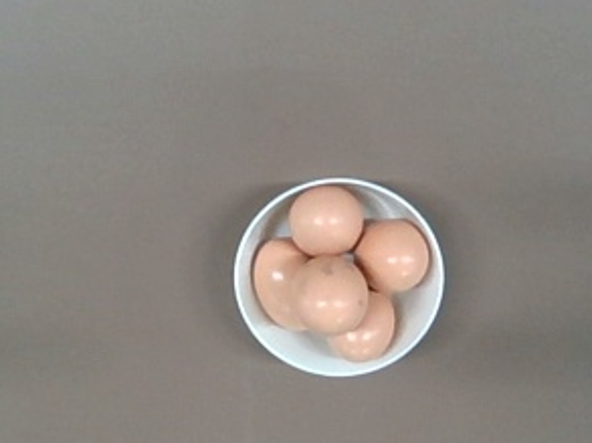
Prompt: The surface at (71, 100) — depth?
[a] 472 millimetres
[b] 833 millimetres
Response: a

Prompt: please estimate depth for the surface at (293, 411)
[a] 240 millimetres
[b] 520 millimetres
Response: b

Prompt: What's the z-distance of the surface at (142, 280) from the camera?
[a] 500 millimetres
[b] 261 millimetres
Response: a

